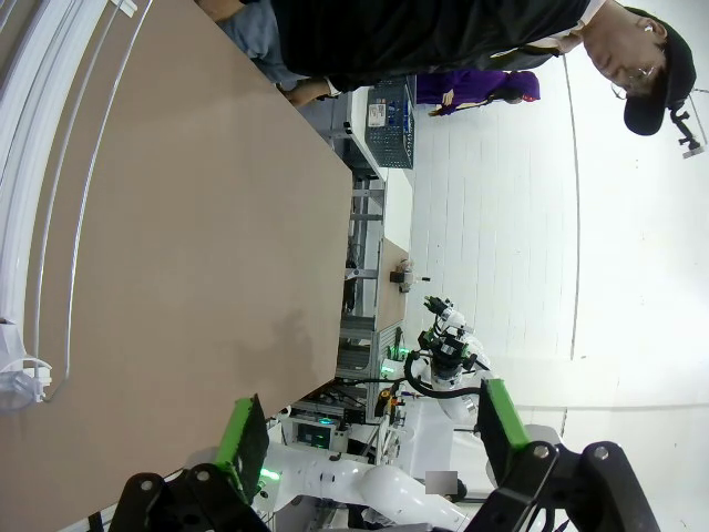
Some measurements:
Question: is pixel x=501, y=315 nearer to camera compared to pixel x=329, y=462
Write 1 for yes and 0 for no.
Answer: 0

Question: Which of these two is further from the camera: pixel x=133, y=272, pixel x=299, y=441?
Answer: Farther: pixel x=299, y=441

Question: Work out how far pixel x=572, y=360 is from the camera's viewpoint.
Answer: Close to 395 cm.

